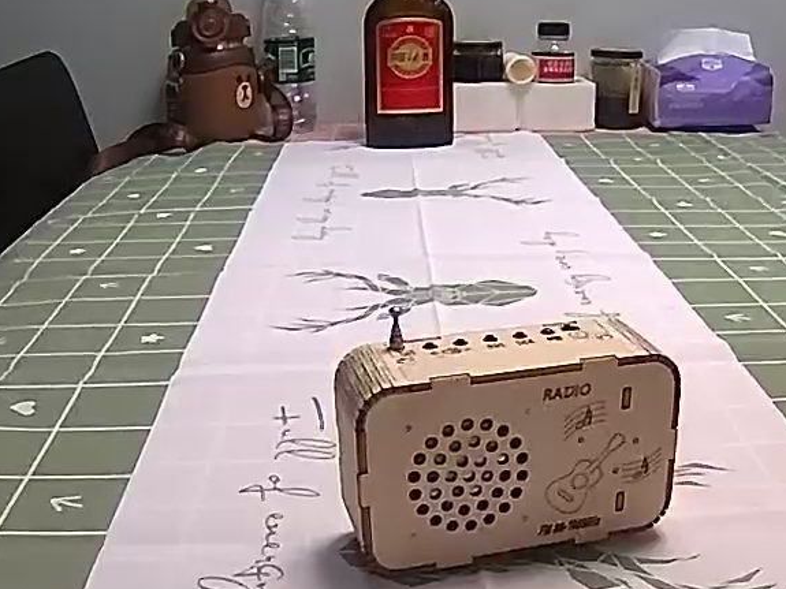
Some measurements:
Operator: A graduated filter darkens the photo progressively toward its bottom edge. Which of the red-label bottle at <408, 58> or the wooden radio gets darkened more? Return JSON.
Robot: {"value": "the wooden radio"}
Operator: After a horizontal flip of the picture, which one should I tell a viewer is the leftmost, the red-label bottle at <408, 58> or the purple tissue pack? Return JSON.
Robot: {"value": "the purple tissue pack"}
Operator: If a loop walks image rows from top to bottom, which of the red-label bottle at <408, 58> or the wooden radio does it hit first? Return JSON.
Robot: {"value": "the red-label bottle"}
Operator: Pushing the wooden radio over toward the purple tissue pack: left or right, camera view? Return JSON.
Robot: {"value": "right"}
